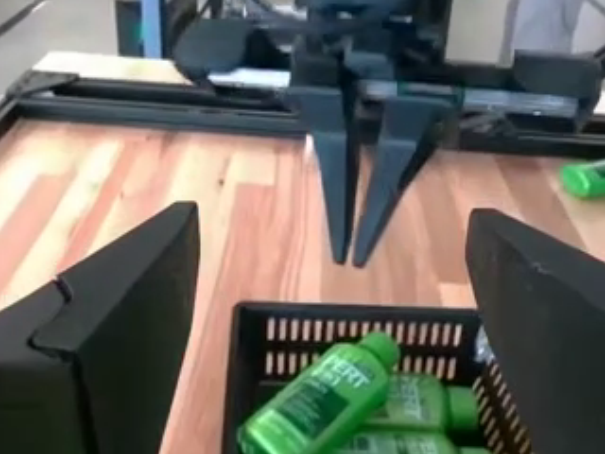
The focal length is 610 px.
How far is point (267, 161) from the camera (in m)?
0.60
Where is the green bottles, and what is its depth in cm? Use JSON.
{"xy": [324, 392], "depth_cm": 30.5}
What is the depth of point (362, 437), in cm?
31.1
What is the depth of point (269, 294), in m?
0.44
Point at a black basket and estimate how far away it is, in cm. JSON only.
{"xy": [314, 311], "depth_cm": 35.7}
